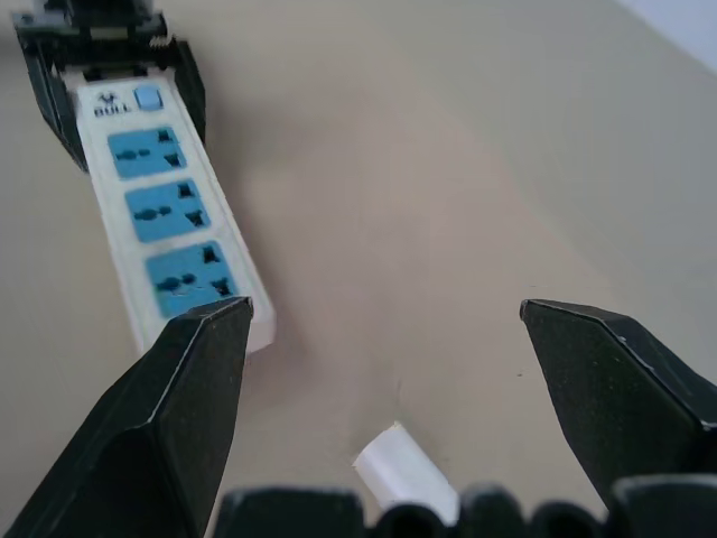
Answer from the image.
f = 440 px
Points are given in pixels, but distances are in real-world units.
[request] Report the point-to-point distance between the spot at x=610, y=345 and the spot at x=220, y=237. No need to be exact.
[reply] 188 millimetres
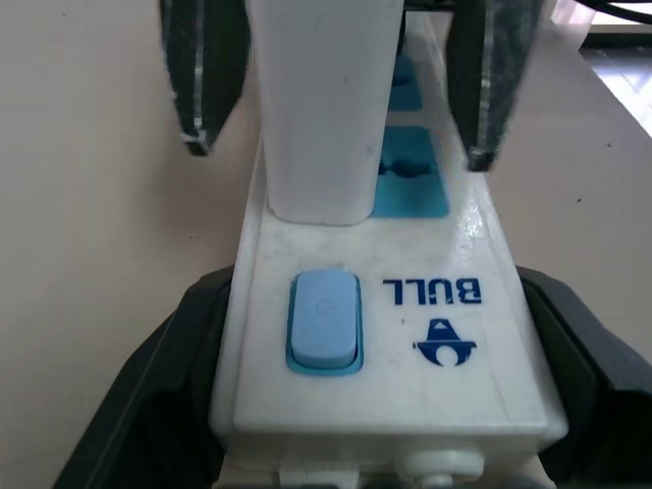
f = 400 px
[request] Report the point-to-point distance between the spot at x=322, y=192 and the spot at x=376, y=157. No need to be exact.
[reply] 13 millimetres
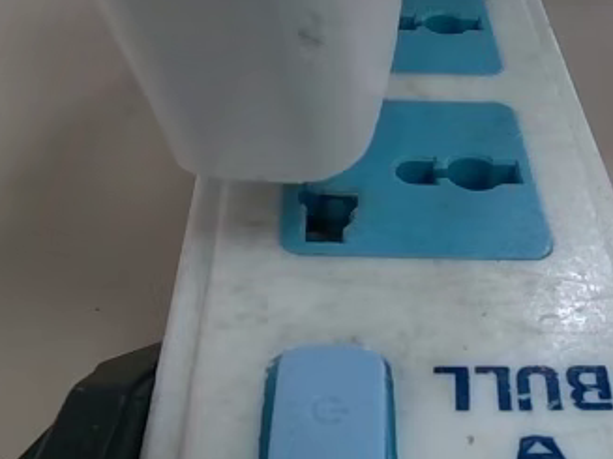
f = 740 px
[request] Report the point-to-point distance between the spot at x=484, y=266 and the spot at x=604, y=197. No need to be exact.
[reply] 22 millimetres
